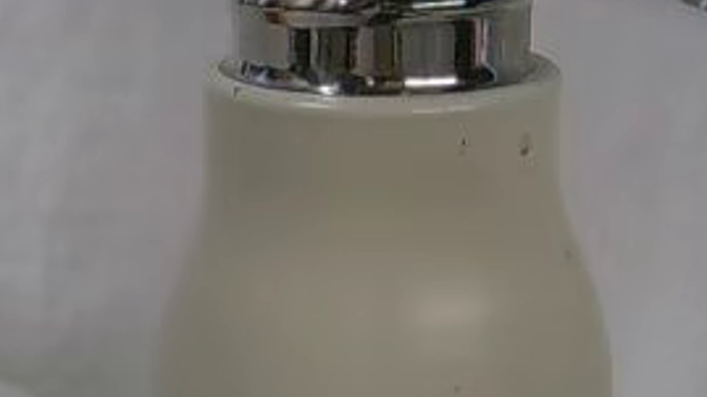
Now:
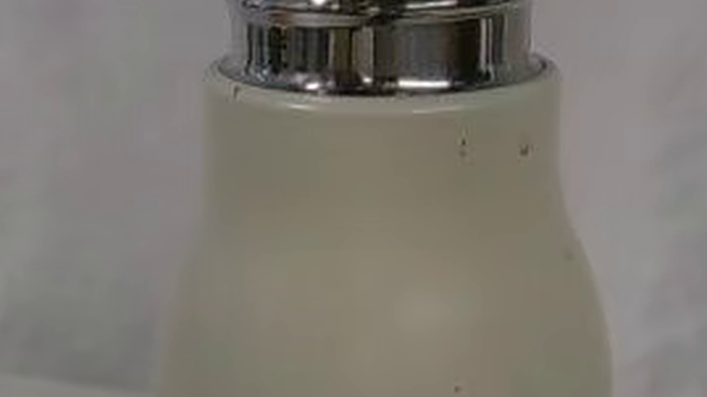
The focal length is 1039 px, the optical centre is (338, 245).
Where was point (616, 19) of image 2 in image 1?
out of view
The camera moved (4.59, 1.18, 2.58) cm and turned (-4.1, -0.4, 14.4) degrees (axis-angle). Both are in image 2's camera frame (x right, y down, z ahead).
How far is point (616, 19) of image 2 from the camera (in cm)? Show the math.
Match in image 1: out of view, so can't triangulate
Depth by eye ≈ 50.7 cm
